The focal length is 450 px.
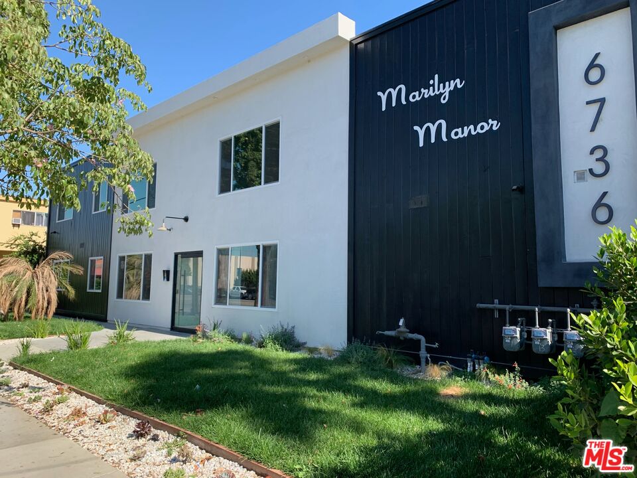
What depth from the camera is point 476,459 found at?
3.49m

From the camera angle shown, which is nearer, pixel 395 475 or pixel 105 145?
pixel 395 475

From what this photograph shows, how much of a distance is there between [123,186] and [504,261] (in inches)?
222

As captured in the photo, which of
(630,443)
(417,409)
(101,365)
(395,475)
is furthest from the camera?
(101,365)

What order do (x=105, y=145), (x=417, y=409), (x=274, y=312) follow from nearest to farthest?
(x=417, y=409)
(x=105, y=145)
(x=274, y=312)

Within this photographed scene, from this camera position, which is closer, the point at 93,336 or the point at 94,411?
the point at 94,411

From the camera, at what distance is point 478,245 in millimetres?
6984

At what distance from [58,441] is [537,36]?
789 centimetres

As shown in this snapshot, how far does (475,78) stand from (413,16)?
5.95 feet

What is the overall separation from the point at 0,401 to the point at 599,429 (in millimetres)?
6867

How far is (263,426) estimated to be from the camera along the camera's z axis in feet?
14.2

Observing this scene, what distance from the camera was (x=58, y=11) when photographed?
233 inches

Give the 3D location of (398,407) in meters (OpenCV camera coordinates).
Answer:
(0.85, 1.80, 4.85)

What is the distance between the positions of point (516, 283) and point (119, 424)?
545cm

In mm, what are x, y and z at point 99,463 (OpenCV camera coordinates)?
(-1946, 1993, 4027)

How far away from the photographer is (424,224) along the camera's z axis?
25.1ft

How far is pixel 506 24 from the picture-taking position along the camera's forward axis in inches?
276

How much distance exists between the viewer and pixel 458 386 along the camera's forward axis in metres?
5.79

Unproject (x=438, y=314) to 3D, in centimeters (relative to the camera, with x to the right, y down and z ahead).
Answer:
(195, 122, 737)

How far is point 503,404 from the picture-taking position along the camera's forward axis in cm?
494

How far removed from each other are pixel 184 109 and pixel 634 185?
11.0m

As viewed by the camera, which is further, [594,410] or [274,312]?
[274,312]

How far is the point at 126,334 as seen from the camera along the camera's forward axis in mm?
9609
